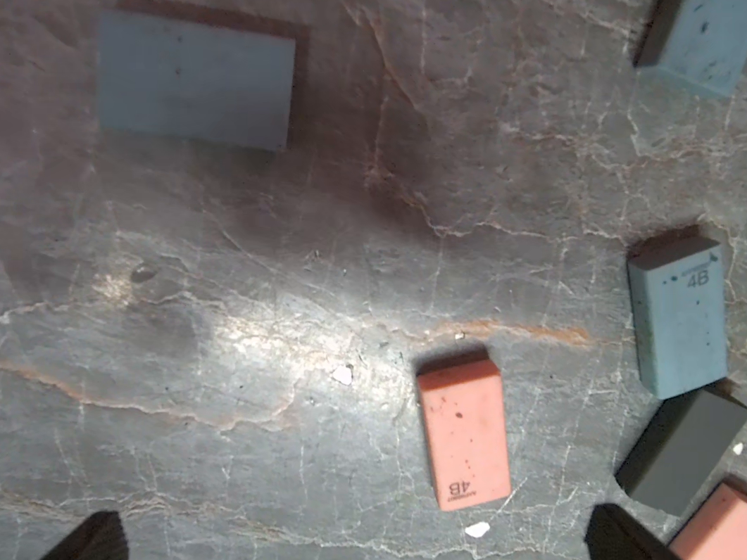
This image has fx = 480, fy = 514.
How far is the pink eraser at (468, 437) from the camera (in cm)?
15.9
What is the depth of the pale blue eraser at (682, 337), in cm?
15.1
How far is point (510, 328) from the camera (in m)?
0.151
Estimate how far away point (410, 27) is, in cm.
12.2
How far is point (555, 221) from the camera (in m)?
0.142
